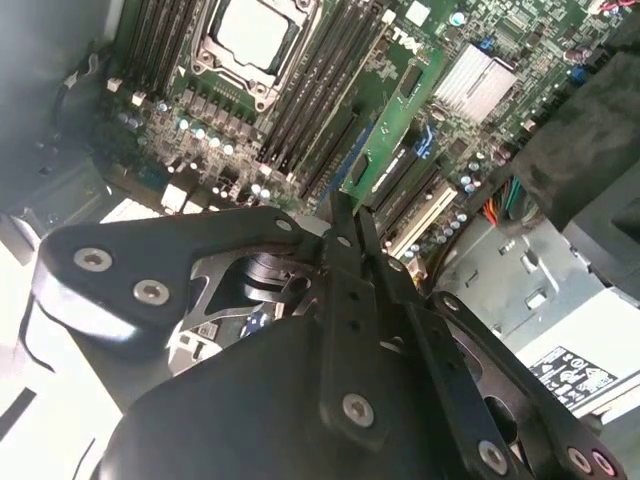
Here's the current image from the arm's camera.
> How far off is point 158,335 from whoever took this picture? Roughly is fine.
7 cm.
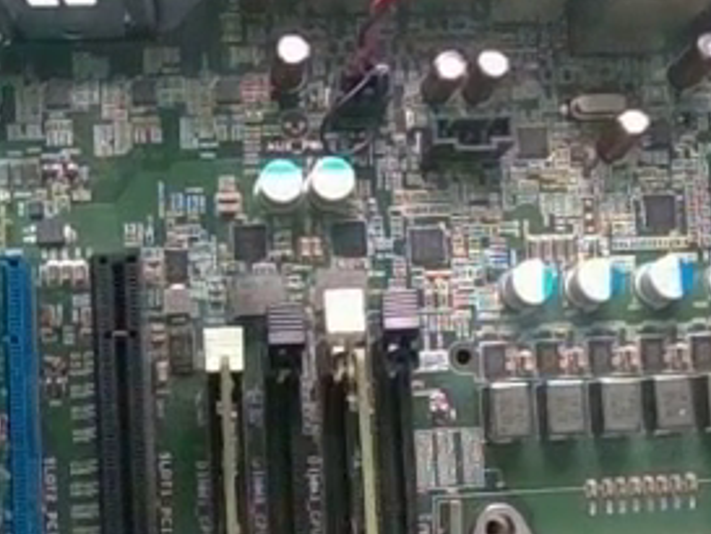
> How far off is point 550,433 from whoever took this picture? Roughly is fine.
19 cm.
